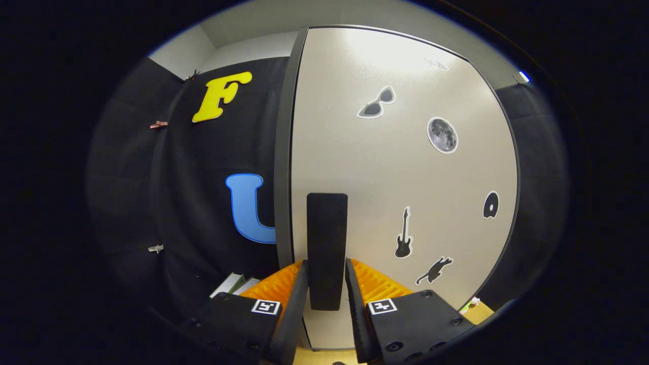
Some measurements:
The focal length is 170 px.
distance from camera to pixel (438,216): 14.0 cm
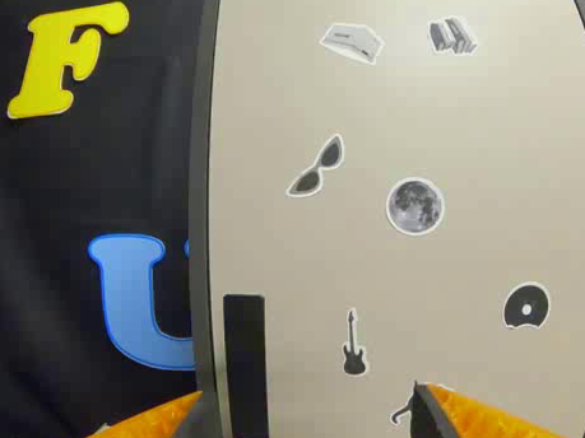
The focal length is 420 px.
distance from camera to pixel (557,254): 27.7 cm
